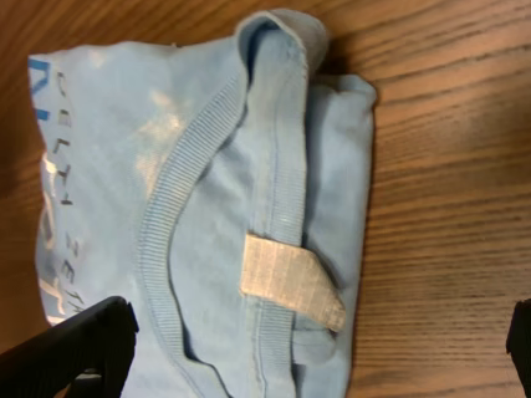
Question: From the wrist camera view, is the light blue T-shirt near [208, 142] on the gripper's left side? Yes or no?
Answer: yes

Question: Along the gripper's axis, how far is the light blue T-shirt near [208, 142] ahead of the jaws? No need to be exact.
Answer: approx. 9 centimetres

